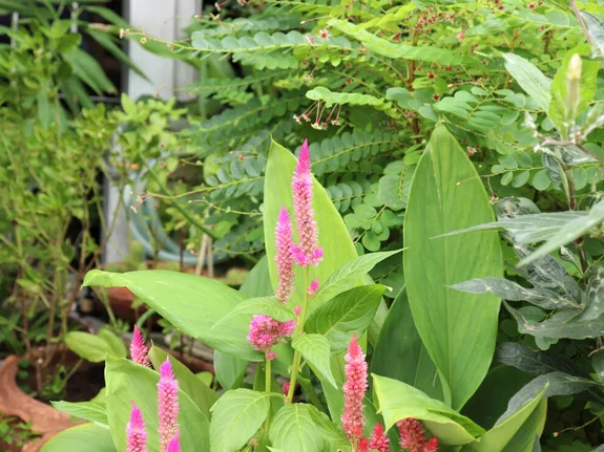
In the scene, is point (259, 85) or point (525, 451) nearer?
point (525, 451)

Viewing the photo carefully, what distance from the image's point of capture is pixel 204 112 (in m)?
1.56

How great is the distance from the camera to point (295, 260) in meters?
0.59

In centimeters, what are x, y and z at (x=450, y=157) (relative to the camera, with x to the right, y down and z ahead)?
(14, -7, 68)

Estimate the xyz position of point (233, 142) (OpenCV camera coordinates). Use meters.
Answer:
(-0.11, -0.13, 1.07)

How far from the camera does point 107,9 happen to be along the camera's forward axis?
1.81 metres

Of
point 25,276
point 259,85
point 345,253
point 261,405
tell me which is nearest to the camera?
point 261,405

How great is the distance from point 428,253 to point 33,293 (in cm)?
100

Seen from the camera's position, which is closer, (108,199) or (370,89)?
(370,89)

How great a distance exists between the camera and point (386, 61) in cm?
86

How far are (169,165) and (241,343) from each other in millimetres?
699

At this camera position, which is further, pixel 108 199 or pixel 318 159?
pixel 108 199

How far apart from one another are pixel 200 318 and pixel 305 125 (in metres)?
0.44

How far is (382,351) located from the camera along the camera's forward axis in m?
0.74

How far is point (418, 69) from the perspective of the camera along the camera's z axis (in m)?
0.85

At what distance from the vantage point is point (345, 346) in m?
0.62

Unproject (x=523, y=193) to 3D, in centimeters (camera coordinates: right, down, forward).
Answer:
(29, -4, 91)

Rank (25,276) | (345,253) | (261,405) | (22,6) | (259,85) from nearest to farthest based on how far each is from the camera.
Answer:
(261,405), (345,253), (259,85), (25,276), (22,6)

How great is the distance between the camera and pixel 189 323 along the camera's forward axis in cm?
64

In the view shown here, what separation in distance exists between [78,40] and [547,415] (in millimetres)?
1160

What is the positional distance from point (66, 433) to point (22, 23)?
1451mm

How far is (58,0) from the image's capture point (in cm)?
185

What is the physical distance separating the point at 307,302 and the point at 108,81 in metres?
1.37
